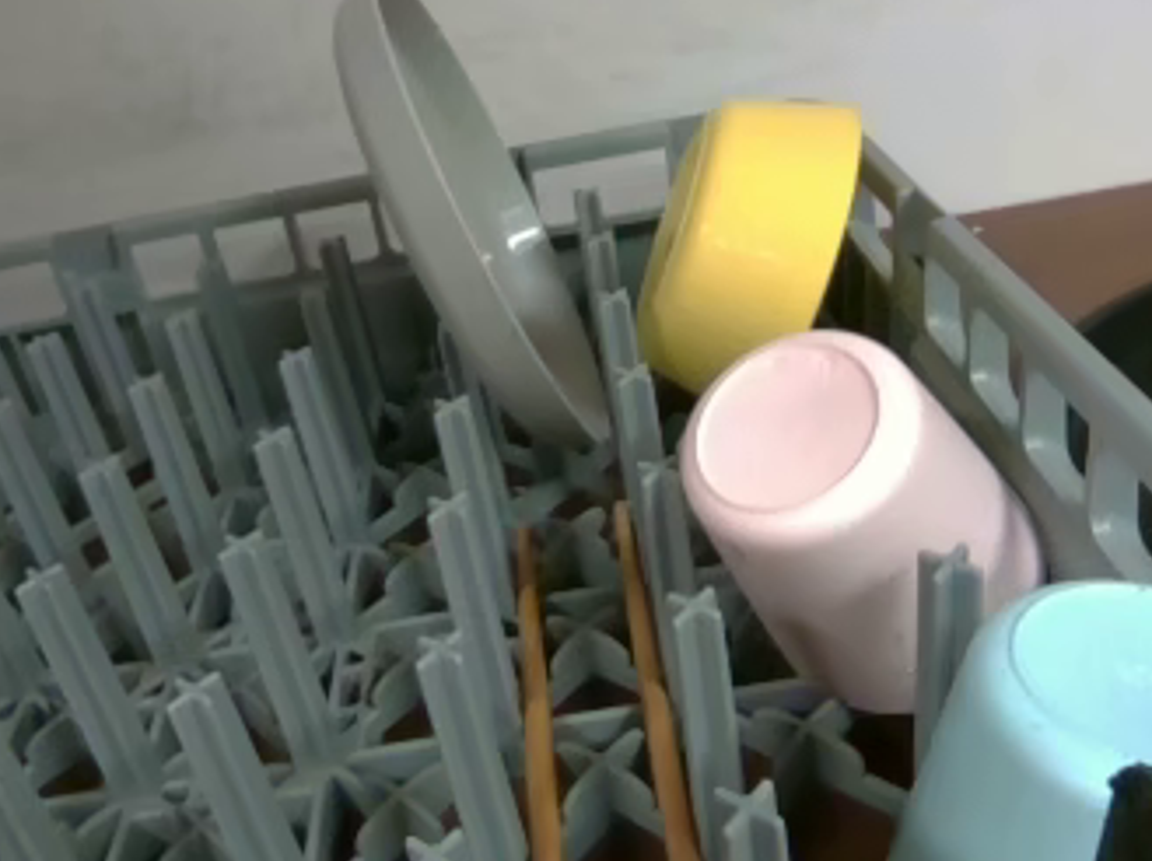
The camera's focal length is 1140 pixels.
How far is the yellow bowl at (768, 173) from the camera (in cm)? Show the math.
Actual size ≈ 10.1 cm
Opposite edges: (698, 391), (794, 102)
Apparent size = √((794 - 698)² + (391 - 102)²) = 305 px
Depth = focal length · actual size / apparent size = 1140 · 10.1 / 305 = 37.8 cm
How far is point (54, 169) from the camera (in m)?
0.58
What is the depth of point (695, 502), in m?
0.26
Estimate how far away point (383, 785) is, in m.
0.31
